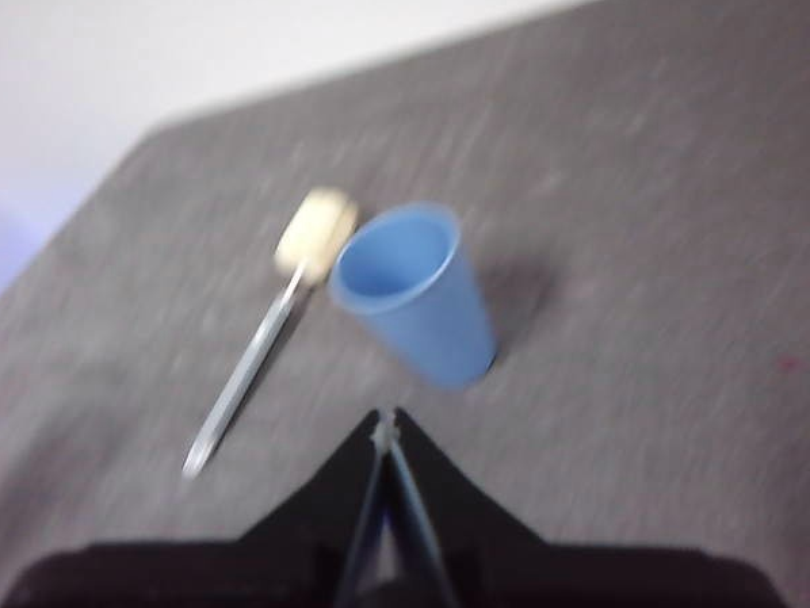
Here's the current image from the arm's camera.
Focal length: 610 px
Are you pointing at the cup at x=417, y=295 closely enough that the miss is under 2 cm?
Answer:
no
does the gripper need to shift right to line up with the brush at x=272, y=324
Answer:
no
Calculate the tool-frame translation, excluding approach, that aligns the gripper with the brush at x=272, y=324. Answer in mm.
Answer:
You'd move 96 mm to the left and 129 mm down.
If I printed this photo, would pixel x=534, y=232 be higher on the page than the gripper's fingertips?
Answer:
Yes.
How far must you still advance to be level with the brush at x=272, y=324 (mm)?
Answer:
Still 362 mm.
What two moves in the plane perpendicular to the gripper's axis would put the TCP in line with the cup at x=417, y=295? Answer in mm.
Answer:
Aligning the claw with the cup at x=417, y=295 in the end effector's frame takes 17 mm to the right and 40 mm down.
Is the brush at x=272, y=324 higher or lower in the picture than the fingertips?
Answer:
In the picture, the brush at x=272, y=324 appears higher than the fingertips.
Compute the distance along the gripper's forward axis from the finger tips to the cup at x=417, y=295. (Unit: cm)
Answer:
About 19.0 cm.
